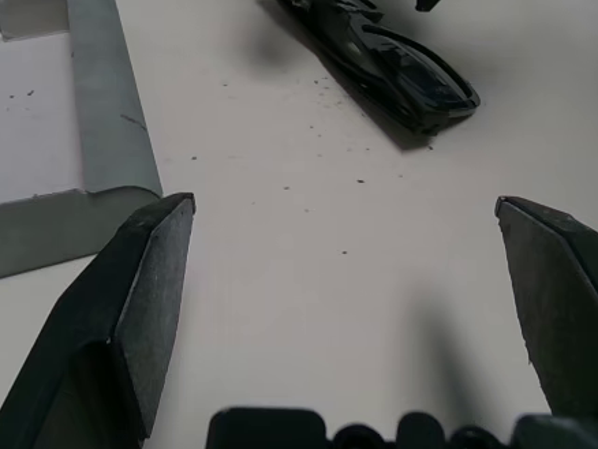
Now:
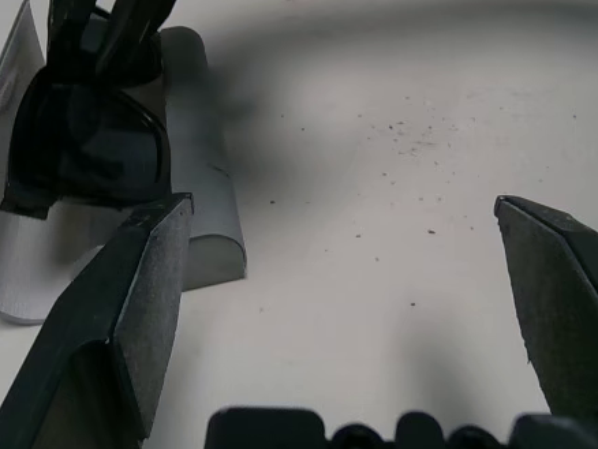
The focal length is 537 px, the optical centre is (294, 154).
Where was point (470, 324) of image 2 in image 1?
[402, 268]
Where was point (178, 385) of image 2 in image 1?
hidden
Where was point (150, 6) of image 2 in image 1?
moved
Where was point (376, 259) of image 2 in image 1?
[305, 211]
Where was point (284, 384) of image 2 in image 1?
[212, 341]
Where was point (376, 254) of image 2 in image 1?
[304, 205]
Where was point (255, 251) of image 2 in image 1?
hidden
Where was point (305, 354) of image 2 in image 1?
[233, 309]
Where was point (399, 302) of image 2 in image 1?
[330, 251]
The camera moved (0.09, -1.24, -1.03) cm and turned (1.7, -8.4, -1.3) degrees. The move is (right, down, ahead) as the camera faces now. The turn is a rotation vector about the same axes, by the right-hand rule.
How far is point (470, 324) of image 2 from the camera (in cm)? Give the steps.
In image 1: (402, 268)
Lens distortion: small
Without the rotation = (402, 268) rotated by (-1.7, 8.4, 1.3) degrees = (485, 293)
Disparity in y = 293 - 324 = -31 px
Pixels from centre = 293 - 154 = 139 px
Depth = (focal length × move down - pixels from centre × move ahead) / disparity = (537 × (-1.24) - 139 × (-1.03)) / (-31) = (-665.88 - (-143.17)) / (-31) = -522.71 / (-31) = 16.9 cm
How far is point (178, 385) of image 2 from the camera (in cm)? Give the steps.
In image 1: hidden, so can't triangulate
Depth ≈ 15.8 cm
